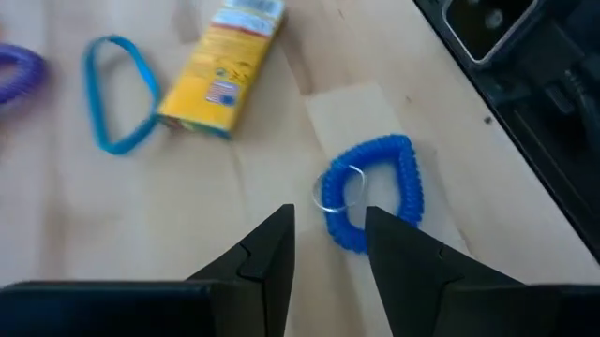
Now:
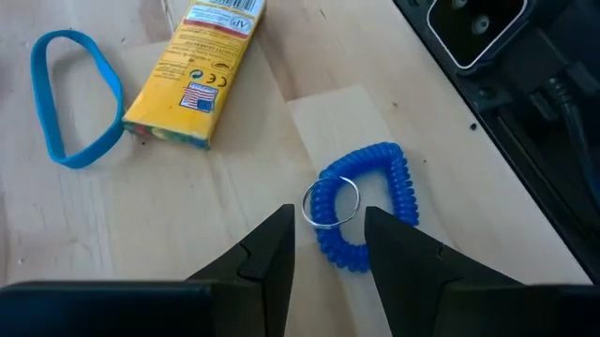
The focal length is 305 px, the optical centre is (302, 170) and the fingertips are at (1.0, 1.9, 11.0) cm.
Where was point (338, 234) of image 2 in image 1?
[345, 218]
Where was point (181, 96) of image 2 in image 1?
[207, 92]
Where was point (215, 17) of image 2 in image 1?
[239, 20]
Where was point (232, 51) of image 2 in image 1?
[254, 51]
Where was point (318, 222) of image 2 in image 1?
[326, 206]
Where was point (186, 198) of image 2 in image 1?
[210, 182]
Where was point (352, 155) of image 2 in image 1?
[363, 146]
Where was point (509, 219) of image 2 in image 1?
[521, 213]
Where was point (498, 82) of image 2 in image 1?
[514, 76]
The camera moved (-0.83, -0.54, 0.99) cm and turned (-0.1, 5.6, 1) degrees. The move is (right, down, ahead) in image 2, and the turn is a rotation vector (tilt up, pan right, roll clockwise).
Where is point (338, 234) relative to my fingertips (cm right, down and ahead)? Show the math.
Match in image 1: (345, 218)
Lens distortion: small
With the camera's turn undone = (345, 218) rotated by (0.1, -5.6, -1) degrees = (316, 217)
Parallax in x = 316 - 338 = -22 px
Pixels from centre = 316 - 302 = 14 px
Depth = (focal length · move right - pixels from centre · move ahead) / parallax = (305 · (-0.83) - 14 · 0.99) / (-22) = (-253.15 - 13.86) / (-22) = -267.01 / (-22) = 12.1 cm
Right of the camera = (x - centre x) · depth / focal length = (338 - 302) · 12.1 / 305 = 1.4 cm
Down from the camera = (y - centre y) · depth / focal length = (234 - 170) · 12.1 / 305 = 2.5 cm
From the fingertips = (right, down, depth) - fingertips = (1.4, 2.5, 12.1) - (1.0, 1.9, 11.0) = (0.4, 0.6, 1.1) cm
Between the fingers? maybe
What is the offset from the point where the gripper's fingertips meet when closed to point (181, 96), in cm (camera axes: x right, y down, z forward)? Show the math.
Match in image 1: (207, 92)
Lens distortion: small
With the camera's turn undone = (207, 92) rotated by (0.1, -5.6, -1) degrees = (172, 91)
Parallax in x = 172 - 181 = -9 px, too small to triangulate
Depth by eye ≈ 13.1 cm
Right of the camera = (x - centre x) · depth / focal length = (181 - 302) · 13.1 / 305 = -5.2 cm
Down from the camera = (y - centre y) · depth / focal length = (96 - 170) · 13.1 / 305 = -3.2 cm
From the fingertips = (right, down, depth) - fingertips = (-5.2, -3.2, 13.1) - (1.0, 1.9, 11.0) = (-6.2, -5.1, 2.1) cm
Between the fingers? no
